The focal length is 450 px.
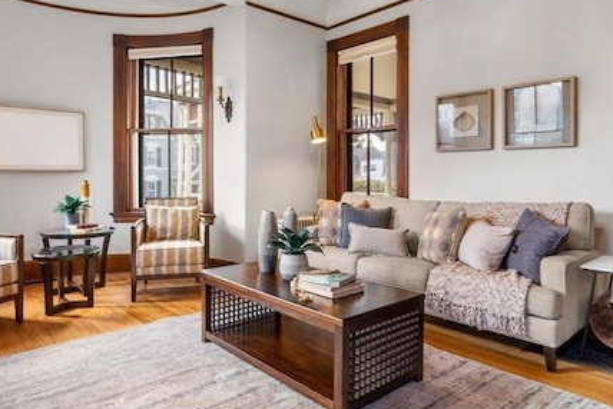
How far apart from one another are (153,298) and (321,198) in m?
2.22

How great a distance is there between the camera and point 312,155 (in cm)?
526

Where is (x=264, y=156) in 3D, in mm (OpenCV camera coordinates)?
(-459, -521, 4774)

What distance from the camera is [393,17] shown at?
14.9 feet

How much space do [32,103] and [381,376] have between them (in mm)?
4307

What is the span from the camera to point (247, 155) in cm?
462

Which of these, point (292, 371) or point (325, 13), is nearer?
point (292, 371)

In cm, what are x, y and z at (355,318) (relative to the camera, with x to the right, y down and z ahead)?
(22, 51, 212)

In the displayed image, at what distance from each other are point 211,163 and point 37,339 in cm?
243

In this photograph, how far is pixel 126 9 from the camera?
490 centimetres

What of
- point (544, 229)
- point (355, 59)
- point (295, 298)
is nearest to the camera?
point (295, 298)

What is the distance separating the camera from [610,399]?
2.38m

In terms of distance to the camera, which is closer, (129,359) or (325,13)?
(129,359)

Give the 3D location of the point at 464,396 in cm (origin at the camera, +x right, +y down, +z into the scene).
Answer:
(78, 95, 236)

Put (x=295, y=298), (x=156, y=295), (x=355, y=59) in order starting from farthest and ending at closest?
(x=355, y=59), (x=156, y=295), (x=295, y=298)

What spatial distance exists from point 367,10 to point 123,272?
13.0 ft

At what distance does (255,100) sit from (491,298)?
9.71 feet

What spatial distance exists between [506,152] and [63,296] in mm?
3971

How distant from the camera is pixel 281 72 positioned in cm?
487

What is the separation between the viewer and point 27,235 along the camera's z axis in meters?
4.55

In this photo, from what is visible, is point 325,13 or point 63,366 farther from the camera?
point 325,13

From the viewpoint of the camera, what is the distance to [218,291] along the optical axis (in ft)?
10.2

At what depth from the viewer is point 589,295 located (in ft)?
9.87
